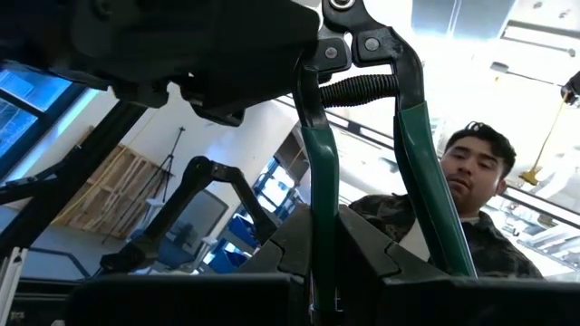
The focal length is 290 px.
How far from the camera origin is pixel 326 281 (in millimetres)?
91

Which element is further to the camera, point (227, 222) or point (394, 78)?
point (227, 222)

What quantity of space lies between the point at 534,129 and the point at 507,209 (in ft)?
6.481

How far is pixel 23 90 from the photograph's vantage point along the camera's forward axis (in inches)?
103.90

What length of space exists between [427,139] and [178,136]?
3.705 metres

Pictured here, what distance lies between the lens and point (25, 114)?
2715mm

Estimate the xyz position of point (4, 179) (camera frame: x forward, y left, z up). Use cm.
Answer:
(271.9, 270.0, -13.0)

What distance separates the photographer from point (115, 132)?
1.702 ft

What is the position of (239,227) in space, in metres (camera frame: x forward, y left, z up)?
(3.725, 0.673, -0.785)

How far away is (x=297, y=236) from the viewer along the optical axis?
0.076m

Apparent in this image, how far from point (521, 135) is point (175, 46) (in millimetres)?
2827

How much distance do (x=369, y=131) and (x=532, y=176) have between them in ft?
4.090

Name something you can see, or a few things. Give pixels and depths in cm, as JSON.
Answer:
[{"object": "person", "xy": [471, 172], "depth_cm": 99.1}]

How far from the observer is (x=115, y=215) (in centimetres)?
342.3

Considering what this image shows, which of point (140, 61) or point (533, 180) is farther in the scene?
point (533, 180)

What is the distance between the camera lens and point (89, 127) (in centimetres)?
292.6

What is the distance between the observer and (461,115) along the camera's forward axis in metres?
2.557

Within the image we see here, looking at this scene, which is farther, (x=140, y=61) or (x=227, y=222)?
(x=227, y=222)
